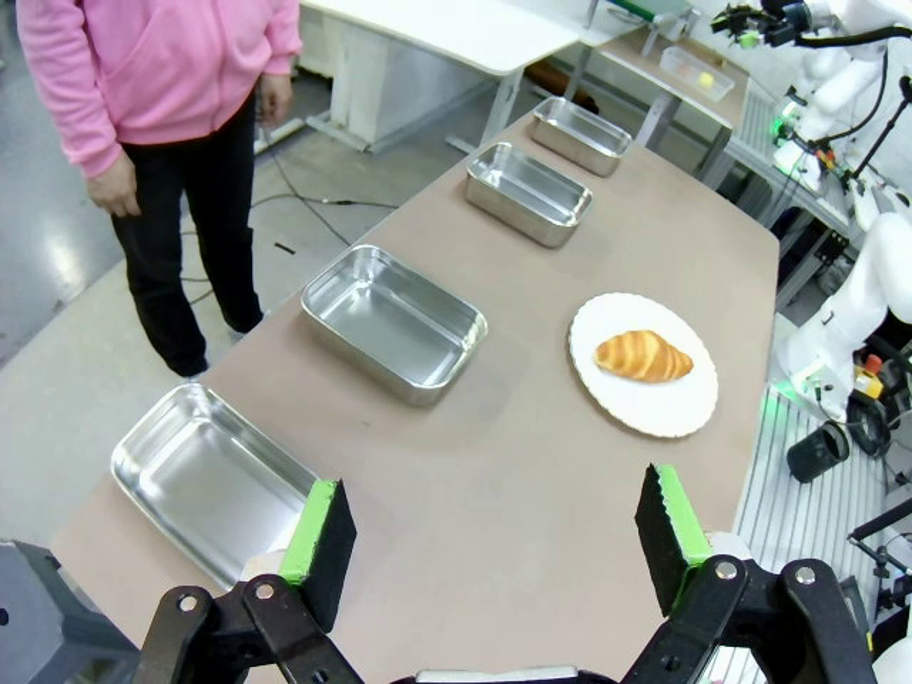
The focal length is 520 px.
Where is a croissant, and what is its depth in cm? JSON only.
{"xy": [641, 355], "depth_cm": 61.1}
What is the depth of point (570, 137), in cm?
87.2
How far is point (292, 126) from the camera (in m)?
2.185
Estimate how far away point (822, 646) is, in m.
0.064
